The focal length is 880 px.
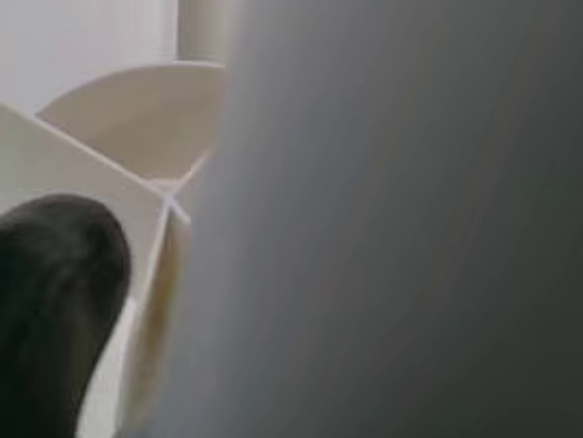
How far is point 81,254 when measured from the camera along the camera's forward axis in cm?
7.5

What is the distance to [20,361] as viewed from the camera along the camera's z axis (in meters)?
0.067

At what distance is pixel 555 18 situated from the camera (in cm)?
6.5

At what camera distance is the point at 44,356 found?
0.069 metres

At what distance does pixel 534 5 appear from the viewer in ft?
0.211

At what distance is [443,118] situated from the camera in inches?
2.66

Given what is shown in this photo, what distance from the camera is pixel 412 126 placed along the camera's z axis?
6.8cm

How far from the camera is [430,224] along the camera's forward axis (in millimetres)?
70
